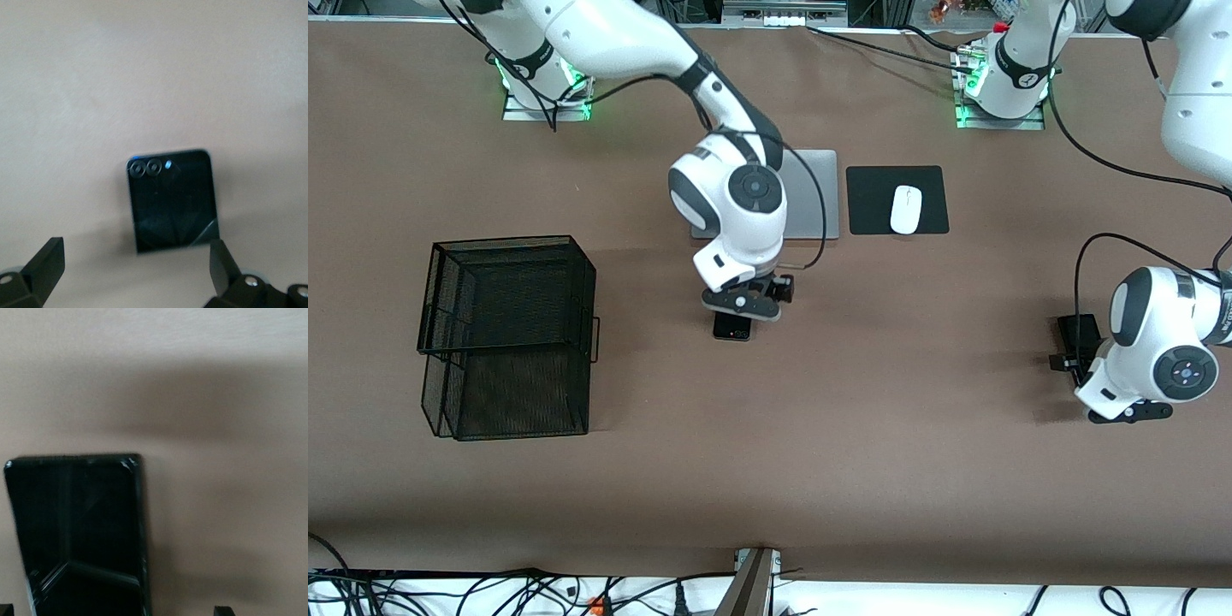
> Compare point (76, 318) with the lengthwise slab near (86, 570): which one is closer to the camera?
point (76, 318)
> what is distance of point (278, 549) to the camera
roughly 164 mm
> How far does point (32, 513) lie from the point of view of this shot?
roughly 172 mm
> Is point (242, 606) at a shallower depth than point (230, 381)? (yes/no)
no
